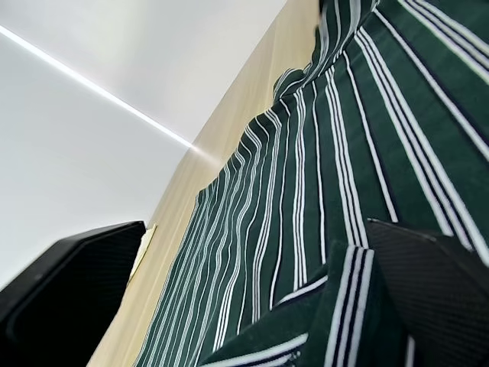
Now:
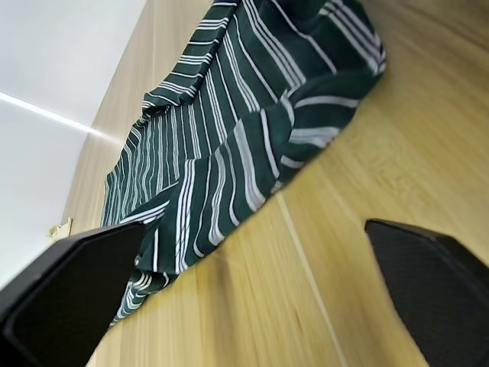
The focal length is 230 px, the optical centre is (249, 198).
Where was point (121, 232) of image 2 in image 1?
on the gripper
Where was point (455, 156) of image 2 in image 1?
out of view
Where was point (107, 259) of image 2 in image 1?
on the gripper
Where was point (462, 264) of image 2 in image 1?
on the gripper
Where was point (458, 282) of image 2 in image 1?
on the gripper
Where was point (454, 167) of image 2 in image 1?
out of view
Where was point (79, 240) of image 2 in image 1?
on the gripper
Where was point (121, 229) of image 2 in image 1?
on the gripper
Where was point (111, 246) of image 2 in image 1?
on the gripper
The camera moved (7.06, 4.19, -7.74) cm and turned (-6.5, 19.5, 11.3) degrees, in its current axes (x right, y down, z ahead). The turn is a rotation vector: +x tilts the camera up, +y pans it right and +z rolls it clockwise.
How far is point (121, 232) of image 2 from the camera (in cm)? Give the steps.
Match in image 1: it moves with the camera, so can't triangulate
Depth ≈ 8.0 cm
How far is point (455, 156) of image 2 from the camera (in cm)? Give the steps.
Match in image 1: out of view, so can't triangulate
Depth ≈ 9.3 cm
